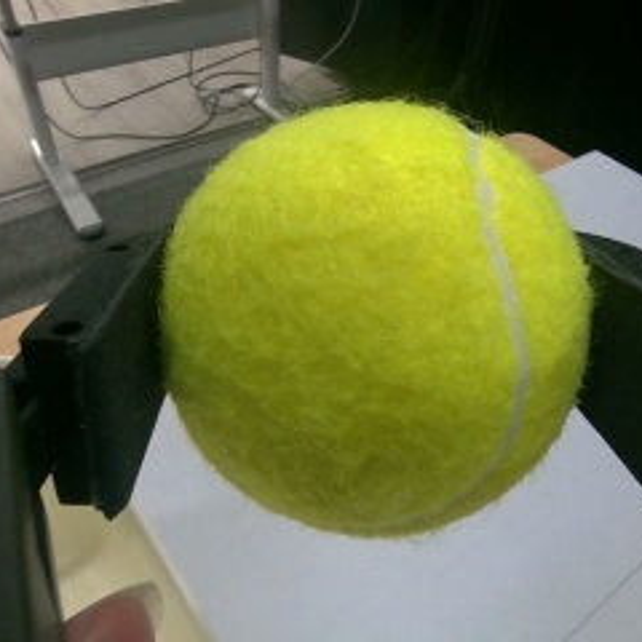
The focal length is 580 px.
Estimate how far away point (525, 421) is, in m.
0.08
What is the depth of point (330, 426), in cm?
8.1
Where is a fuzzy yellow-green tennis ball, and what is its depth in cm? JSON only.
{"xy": [375, 298], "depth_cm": 7.7}
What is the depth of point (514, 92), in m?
1.54
